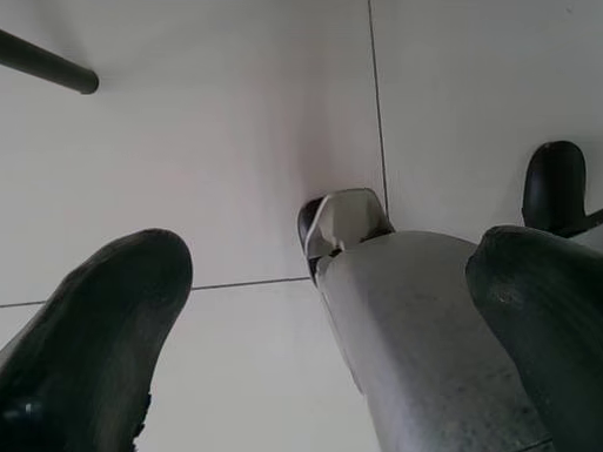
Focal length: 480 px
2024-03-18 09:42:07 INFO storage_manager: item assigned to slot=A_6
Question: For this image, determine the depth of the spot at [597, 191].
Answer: 59.5 cm

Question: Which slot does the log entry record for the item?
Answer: The log entry records the slot as A_6.

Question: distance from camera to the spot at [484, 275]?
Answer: 9.6 cm

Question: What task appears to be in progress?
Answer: The gripper appears to be positioned to grasp the rounded grey object between its fingers.

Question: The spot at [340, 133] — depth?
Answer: 59.7 cm

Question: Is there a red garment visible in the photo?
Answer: No, there is no red garment in view.

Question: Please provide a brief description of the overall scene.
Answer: The photo shows a pale surface crossed by thin dark lines, resembling a tiled floor. A rounded grey object with a lighter piece at its end lies between two dark gripper fingers. A dark rod enters from the upper left, and another dark, rounded item is visible at the right.

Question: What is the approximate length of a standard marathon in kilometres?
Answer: A standard marathon is approximately 42.2 kilometres long.

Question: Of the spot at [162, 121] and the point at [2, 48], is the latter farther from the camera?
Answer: Nope

